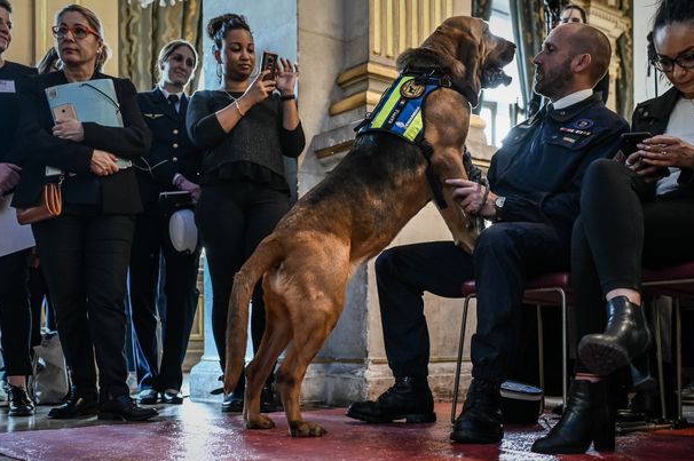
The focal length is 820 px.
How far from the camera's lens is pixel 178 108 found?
4102 millimetres

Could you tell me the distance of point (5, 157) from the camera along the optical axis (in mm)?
3577

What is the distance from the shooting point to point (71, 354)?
3138 mm

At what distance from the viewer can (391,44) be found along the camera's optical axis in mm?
3932

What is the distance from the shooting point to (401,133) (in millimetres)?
2844

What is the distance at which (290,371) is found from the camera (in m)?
2.51

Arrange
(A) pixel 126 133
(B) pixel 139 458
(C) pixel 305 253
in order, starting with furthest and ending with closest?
(A) pixel 126 133
(C) pixel 305 253
(B) pixel 139 458

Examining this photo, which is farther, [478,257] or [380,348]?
[380,348]

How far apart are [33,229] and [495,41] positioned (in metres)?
1.92

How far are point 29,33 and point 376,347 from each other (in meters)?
5.04

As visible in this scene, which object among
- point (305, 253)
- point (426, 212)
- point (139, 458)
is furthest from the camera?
point (426, 212)

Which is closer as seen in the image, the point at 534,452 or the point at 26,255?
the point at 534,452

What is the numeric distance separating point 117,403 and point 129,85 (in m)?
1.26

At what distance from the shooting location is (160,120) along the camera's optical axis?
4.03 meters

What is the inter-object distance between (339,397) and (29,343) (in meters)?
1.34

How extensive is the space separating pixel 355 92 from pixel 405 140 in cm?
109

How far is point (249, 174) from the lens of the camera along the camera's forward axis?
328 cm

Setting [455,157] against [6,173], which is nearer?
[455,157]

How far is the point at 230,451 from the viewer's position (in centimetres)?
217

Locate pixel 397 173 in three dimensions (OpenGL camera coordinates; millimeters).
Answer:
(175, 197, -2819)

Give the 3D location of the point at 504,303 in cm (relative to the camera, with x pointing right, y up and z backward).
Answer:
(45, -21, -233)

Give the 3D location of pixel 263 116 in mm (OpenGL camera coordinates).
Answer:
(-345, 475, -3410)

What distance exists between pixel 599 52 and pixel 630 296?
3.77 feet
